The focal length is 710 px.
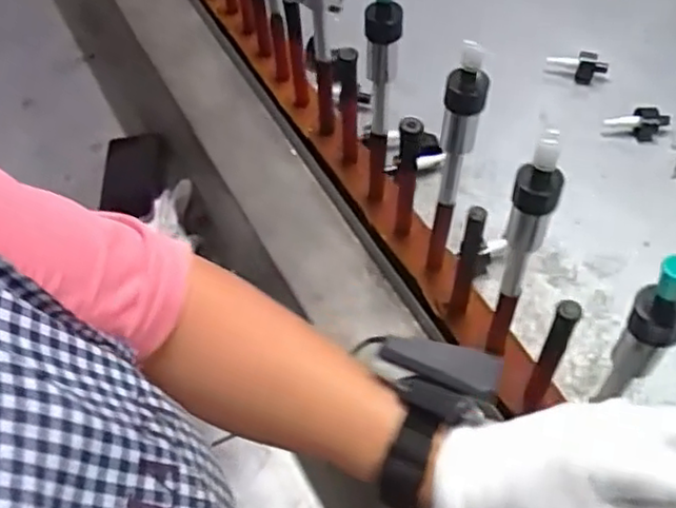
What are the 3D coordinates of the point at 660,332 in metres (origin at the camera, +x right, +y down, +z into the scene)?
(0.175, 0.043, 0.386)

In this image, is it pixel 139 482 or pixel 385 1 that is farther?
pixel 385 1

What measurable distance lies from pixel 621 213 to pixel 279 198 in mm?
352

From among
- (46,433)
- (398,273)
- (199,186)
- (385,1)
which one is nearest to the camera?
(46,433)

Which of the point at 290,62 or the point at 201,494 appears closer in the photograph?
the point at 201,494

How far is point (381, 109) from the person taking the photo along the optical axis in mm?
623

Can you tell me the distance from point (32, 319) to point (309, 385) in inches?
6.53

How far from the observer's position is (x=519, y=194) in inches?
17.65

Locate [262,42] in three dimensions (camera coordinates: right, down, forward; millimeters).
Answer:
(-88, -248, 837)

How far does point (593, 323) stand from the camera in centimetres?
66.3

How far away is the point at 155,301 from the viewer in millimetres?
391

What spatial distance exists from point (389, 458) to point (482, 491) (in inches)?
2.13

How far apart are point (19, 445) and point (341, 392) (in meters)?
0.192

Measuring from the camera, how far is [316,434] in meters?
0.408

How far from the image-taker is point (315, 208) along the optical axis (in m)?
0.747

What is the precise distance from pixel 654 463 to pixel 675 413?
0.103ft

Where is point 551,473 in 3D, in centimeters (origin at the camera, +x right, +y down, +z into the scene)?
(10.2, 10.5, 34.1)

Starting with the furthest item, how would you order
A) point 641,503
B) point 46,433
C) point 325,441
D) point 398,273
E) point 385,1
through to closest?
point 398,273
point 385,1
point 325,441
point 641,503
point 46,433

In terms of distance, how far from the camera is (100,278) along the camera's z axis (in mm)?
368

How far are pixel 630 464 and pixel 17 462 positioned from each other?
0.266 metres

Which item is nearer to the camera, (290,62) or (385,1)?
(385,1)

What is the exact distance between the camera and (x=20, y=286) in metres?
0.299

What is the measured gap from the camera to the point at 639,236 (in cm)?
70.8
